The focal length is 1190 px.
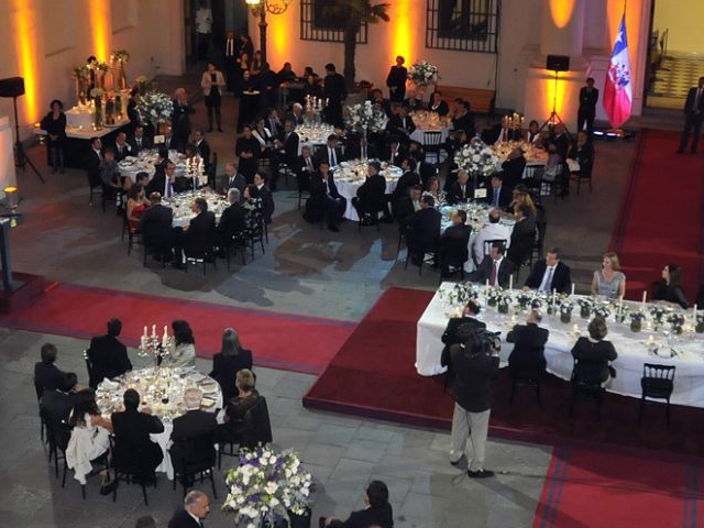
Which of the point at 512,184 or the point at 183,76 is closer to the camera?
the point at 512,184

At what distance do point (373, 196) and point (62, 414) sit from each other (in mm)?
7858

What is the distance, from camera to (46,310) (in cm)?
1480

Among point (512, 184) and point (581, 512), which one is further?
point (512, 184)

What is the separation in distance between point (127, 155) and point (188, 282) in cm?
401

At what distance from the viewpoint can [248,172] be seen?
18.9 metres

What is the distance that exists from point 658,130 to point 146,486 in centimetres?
1640

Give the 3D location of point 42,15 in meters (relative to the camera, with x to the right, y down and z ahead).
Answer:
(-5.79, -4.63, 22.25)

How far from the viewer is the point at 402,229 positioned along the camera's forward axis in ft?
53.5

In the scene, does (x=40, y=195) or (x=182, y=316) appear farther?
(x=40, y=195)

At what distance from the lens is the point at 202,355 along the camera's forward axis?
1363 cm

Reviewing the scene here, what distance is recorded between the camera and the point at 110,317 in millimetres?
14593

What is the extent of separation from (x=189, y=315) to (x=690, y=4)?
22571mm

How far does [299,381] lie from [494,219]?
3.94 meters

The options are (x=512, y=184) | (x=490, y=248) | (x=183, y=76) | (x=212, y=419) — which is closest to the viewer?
(x=212, y=419)

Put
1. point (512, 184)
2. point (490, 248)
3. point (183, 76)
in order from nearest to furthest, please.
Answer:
point (490, 248)
point (512, 184)
point (183, 76)

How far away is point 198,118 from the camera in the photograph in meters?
25.0

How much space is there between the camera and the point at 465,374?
422 inches

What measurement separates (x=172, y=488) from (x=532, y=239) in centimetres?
675

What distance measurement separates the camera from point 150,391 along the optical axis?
11042 mm

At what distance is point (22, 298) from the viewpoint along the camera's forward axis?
14856mm

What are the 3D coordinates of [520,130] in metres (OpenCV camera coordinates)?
(2.86, -2.26, 20.16)

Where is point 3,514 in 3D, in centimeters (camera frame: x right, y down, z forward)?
(-307, 220, 1048)
